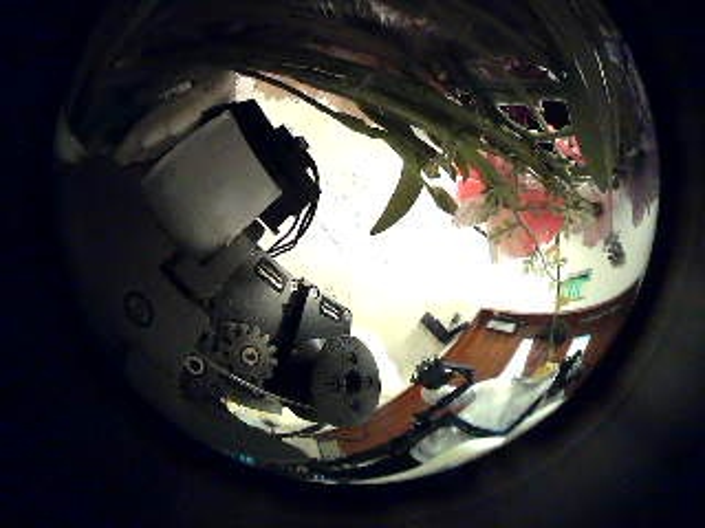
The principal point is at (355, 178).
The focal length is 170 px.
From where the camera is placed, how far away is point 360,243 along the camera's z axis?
121.2cm

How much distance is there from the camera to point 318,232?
1179 millimetres

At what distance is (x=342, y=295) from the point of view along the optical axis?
1.033m

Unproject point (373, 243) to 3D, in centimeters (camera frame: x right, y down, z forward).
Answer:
(14.2, 49.9, 123.3)

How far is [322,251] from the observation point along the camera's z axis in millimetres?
1127

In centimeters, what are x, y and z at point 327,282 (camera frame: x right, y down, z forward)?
(-19.6, 73.6, 104.8)

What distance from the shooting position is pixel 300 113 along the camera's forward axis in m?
1.553

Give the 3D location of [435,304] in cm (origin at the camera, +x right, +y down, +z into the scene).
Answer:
(68.8, 108.8, 112.0)

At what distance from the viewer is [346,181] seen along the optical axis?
1.382 m

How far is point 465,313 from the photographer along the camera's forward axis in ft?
3.670

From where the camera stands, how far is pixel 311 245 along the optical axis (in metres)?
1.129

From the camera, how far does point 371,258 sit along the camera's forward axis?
1.181 meters
